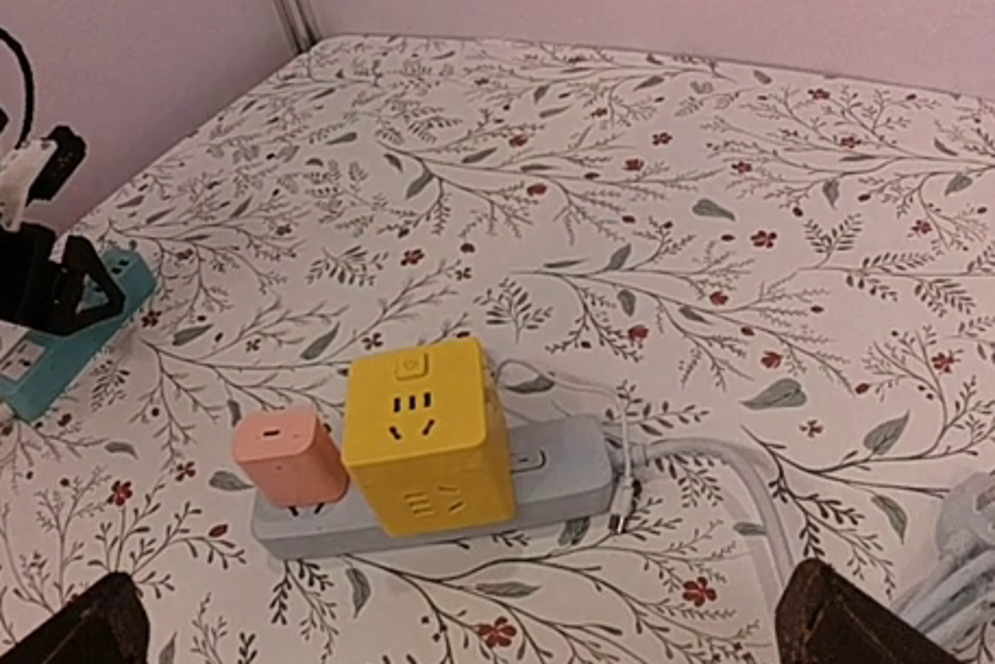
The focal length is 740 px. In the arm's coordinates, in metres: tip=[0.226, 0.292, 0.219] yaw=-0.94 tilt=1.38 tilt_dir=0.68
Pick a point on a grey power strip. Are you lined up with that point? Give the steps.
Grey power strip: pixel (564, 480)
Spot straight below the gripper: below the picture
Offset right in the picture ≈ 0.002 m
Offset up in the picture ≈ 0.146 m
Picture right, in the arm's axes = (cos(yaw), sin(yaw)) = (cos(-0.94), sin(-0.94)) = (0.590, -0.808)
Picture up, in the arm's axes = (-sin(yaw), cos(yaw)) = (0.808, 0.590)
Move = offset right × picture right + offset up × picture up = 0.002 × (0.590, -0.808) + 0.146 × (0.808, 0.590) = (0.119, 0.085) m
Goal = tip + move = (0.226, 0.292) + (0.119, 0.085) = (0.345, 0.377) m
Length of the move = √(0.119² + 0.085²) = 0.146 m
Lined up (within 0.02 m)? 0.146 ≥ 0.02, so no
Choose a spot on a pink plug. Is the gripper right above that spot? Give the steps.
Pink plug: pixel (284, 449)
Spot straight below the gripper: below the picture
Offset right in the picture ≈ -0.114 m
Offset up in the picture ≈ 0.153 m
Picture right, in the arm's axes = (cos(yaw), sin(yaw)) = (cos(-0.94), sin(-0.94)) = (0.590, -0.808)
Picture up, in the arm's axes = (-sin(yaw), cos(yaw)) = (0.808, 0.590)
Move = offset right × picture right + offset up × picture up = -0.114 × (0.590, -0.808) + 0.153 × (0.808, 0.590) = (0.056, 0.182) m
Goal = tip + move = (0.226, 0.292) + (0.056, 0.182) = (0.282, 0.474) m
Length of the move = √(0.056² + 0.182²) = 0.190 m
Lined up (within 0.02 m)? 0.190 ≥ 0.02, so no
